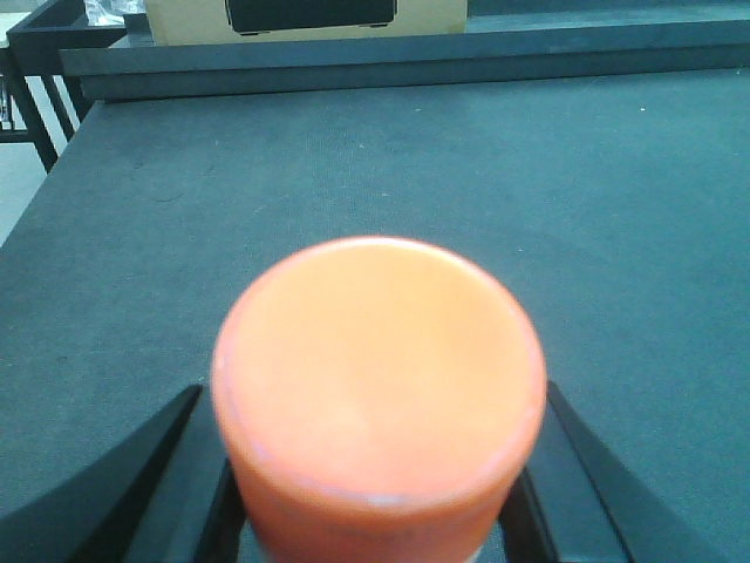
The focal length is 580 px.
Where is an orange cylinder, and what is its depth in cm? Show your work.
Pixel: (379, 381)
Edge pixels: (213, 399), (544, 399)
Span in the image = 544 - 213 = 331 px
Actual span ≈ 4.6 cm
Distance from the camera = focal length · actual span / span in the image = 580 · 4.6 / 331 = 8.1 cm
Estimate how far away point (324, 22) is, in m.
0.841
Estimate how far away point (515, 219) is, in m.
0.623
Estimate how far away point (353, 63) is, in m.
0.858
